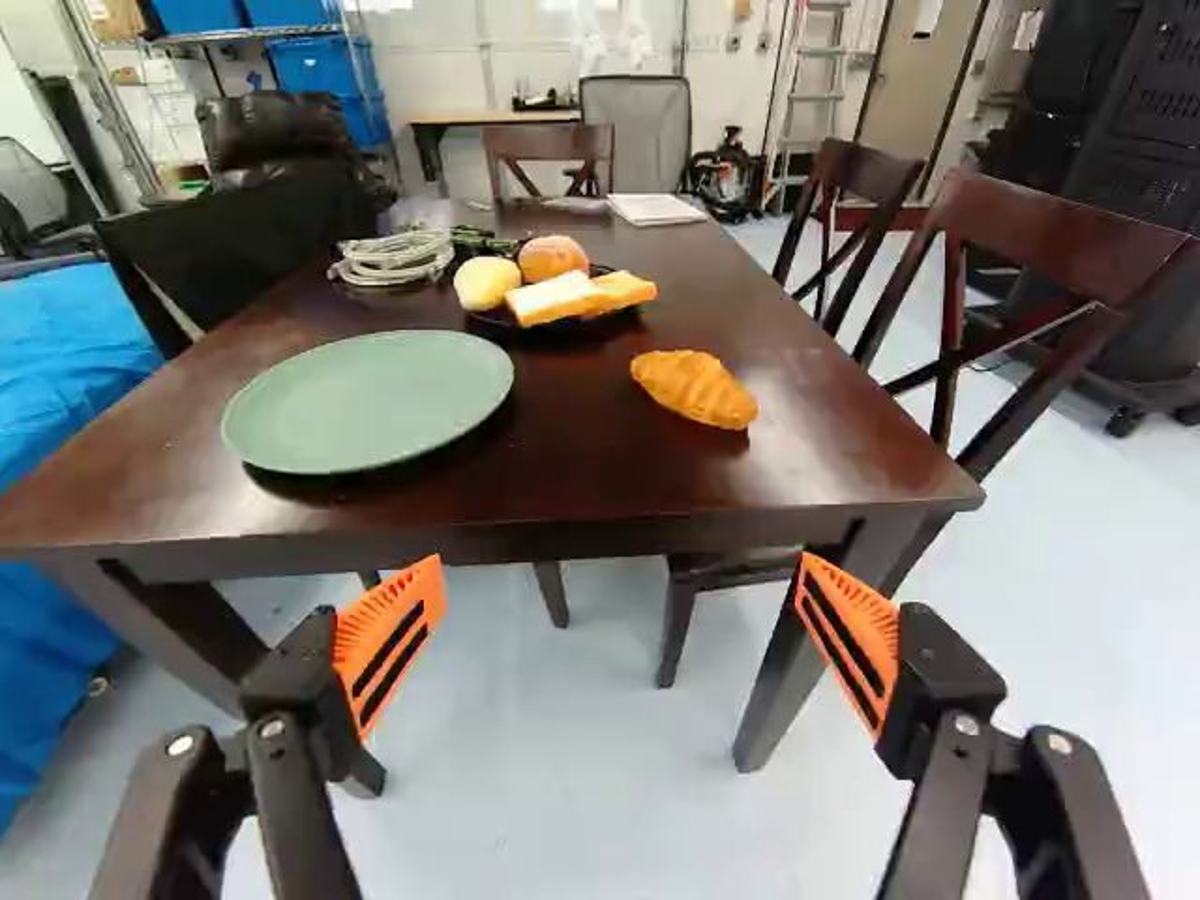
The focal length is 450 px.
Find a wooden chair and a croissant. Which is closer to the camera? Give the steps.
Wooden chair: at (1062, 242), depth ≈ 51.6 cm
Croissant: at (696, 387), depth ≈ 40.4 cm
Depths: 40.4 < 51.6
Closer to the camera: croissant
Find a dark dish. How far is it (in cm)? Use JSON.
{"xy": [595, 323], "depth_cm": 58.3}
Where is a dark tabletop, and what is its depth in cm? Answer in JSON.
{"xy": [563, 460], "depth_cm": 37.5}
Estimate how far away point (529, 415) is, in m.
0.427
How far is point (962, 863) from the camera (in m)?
0.078
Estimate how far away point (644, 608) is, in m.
1.040
